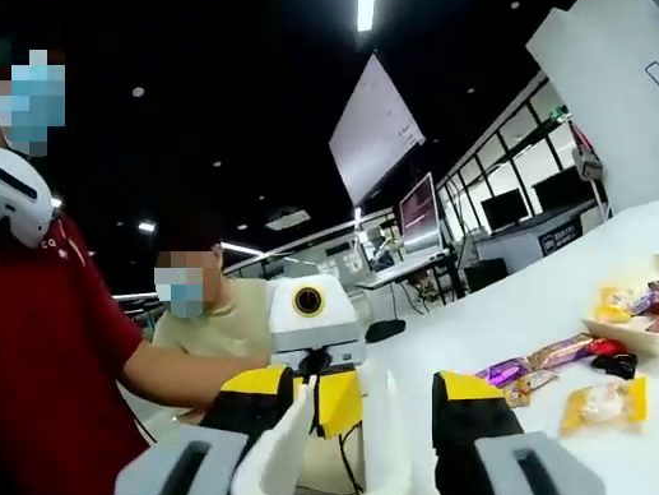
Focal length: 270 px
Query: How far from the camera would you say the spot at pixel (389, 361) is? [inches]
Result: 16.9 inches
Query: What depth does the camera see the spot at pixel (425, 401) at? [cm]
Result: 25.5 centimeters
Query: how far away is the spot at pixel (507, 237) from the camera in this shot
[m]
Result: 2.089 meters
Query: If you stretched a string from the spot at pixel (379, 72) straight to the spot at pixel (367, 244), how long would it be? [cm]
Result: 430.0 centimeters
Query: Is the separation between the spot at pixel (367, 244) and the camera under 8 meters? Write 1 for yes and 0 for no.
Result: 1
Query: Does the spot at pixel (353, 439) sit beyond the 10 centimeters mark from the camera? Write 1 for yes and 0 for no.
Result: 1
